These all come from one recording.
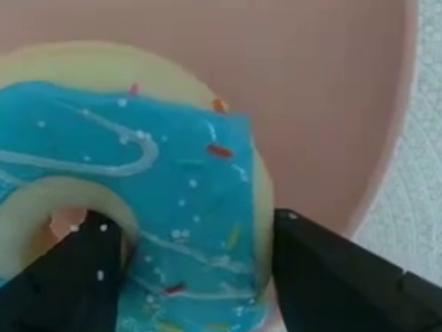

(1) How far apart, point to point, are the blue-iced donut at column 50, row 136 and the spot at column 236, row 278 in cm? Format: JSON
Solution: {"estimate_cm": 4.3}
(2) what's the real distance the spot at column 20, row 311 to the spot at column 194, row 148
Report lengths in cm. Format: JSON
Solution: {"estimate_cm": 4.0}
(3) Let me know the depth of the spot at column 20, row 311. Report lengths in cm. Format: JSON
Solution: {"estimate_cm": 6.2}
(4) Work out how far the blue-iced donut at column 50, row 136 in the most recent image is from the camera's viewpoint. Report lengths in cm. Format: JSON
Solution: {"estimate_cm": 8.6}
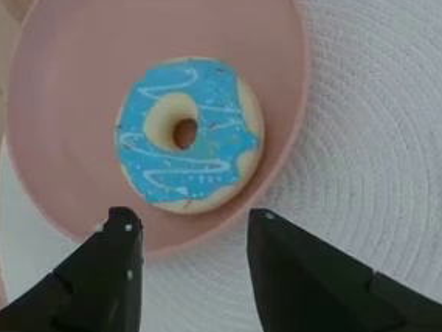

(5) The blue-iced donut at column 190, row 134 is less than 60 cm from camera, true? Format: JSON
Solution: {"estimate": true}
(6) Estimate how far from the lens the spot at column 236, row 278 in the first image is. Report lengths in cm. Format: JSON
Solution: {"estimate_cm": 9.7}
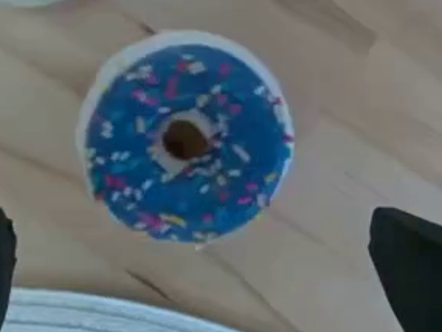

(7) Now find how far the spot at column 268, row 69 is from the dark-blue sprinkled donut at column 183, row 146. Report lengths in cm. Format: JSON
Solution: {"estimate_cm": 3.0}
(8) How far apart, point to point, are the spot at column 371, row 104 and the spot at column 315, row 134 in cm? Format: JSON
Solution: {"estimate_cm": 1.5}
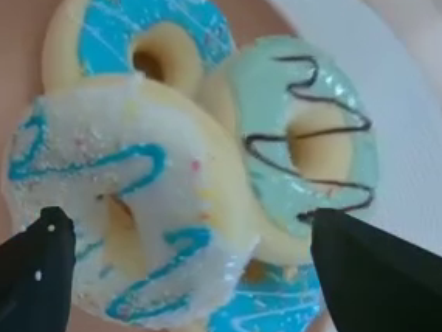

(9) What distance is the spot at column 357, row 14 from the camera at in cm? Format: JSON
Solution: {"estimate_cm": 31.0}
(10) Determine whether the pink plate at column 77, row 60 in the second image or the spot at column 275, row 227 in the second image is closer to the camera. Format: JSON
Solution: {"estimate": "spot at column 275, row 227 in the second image"}
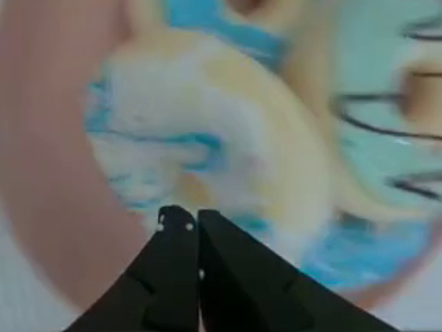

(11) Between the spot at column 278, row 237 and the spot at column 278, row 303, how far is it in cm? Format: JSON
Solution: {"estimate_cm": 6.2}
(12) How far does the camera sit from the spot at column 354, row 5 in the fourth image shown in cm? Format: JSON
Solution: {"estimate_cm": 31.0}
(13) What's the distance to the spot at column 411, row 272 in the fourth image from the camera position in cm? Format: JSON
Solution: {"estimate_cm": 8.0}
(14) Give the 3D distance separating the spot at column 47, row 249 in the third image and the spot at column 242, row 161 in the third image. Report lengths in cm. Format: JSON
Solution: {"estimate_cm": 6.0}
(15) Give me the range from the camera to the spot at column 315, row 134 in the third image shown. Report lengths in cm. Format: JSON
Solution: {"estimate_cm": 13.0}
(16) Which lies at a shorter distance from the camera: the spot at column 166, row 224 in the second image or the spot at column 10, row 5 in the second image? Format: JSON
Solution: {"estimate": "spot at column 166, row 224 in the second image"}
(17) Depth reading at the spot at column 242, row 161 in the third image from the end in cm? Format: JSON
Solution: {"estimate_cm": 11.2}
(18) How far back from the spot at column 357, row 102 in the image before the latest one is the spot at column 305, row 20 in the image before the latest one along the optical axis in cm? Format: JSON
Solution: {"estimate_cm": 7.8}
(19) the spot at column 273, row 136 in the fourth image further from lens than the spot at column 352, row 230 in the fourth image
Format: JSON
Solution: {"estimate": true}
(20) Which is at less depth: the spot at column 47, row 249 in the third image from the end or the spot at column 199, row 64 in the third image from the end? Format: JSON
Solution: {"estimate": "spot at column 199, row 64 in the third image from the end"}
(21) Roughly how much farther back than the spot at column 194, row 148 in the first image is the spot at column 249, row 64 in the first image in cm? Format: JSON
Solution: {"estimate_cm": 4.6}
